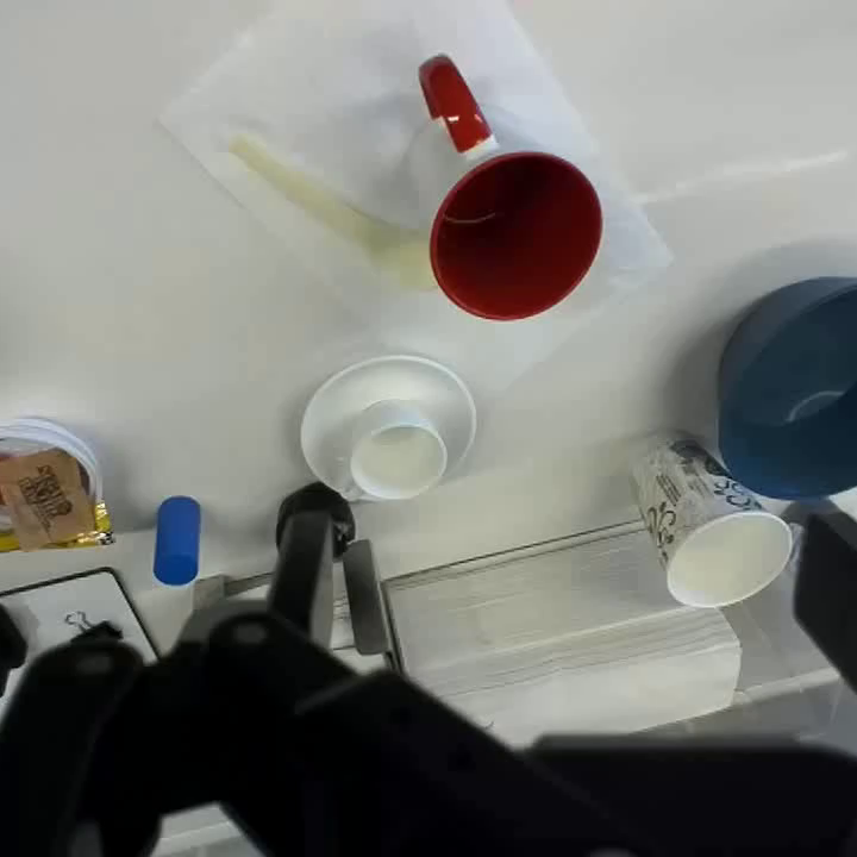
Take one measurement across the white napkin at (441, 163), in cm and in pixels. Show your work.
Real size ≈ 18.0 cm
Opposite edges: (320, 280), (544, 64)
Size in pixels = √((544 - 320)² + (280 - 64)²) = 311 px
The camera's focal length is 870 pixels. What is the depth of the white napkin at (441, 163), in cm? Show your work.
Distance from the camera = focal length × real size / size in pixels = 870 × 18.0 / 311 = 50.4 cm
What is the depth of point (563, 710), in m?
0.63
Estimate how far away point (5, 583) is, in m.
0.66
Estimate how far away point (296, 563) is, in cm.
13.7
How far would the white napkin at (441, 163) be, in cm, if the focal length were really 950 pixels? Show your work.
Distance from the camera = focal length × real size / size in pixels = 950 × 18.0 / 311 = 55.0 cm
